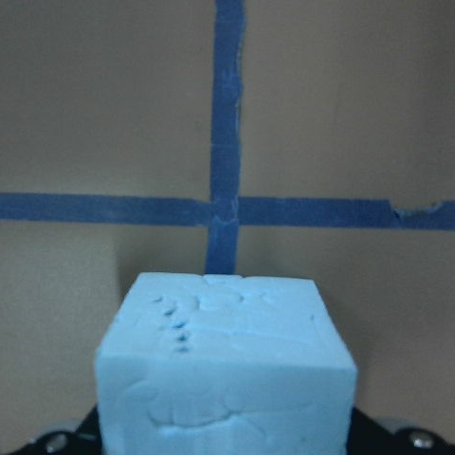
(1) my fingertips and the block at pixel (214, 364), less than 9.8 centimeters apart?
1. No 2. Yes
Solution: 2
